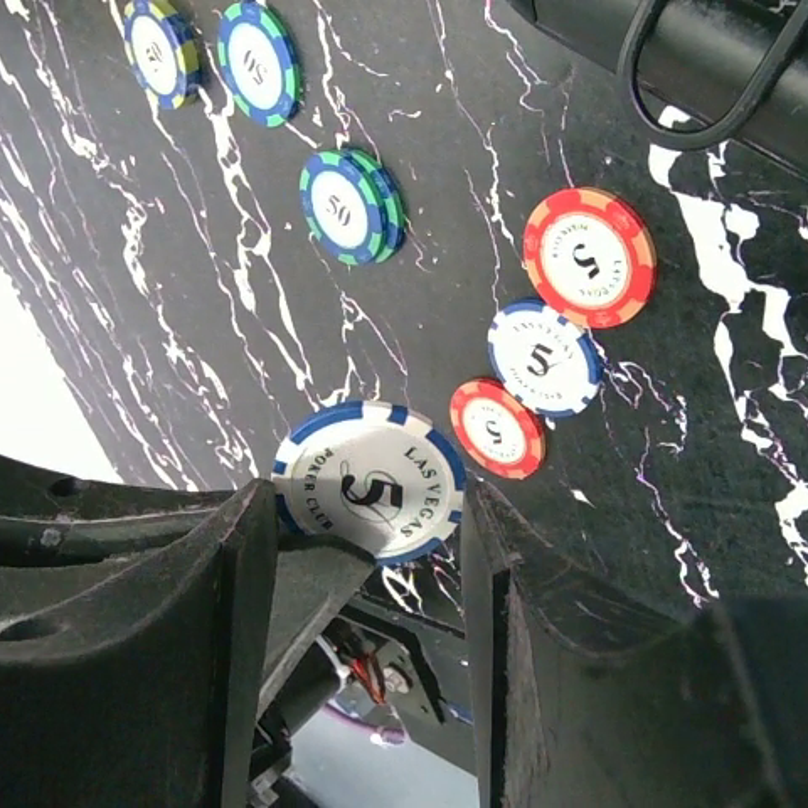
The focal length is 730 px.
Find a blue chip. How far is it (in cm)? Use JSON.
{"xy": [345, 206], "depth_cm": 24.9}
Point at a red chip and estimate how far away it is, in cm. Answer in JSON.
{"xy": [588, 248], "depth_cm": 19.6}
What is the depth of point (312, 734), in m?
0.652
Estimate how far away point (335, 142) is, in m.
0.246
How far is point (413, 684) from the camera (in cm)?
42.4
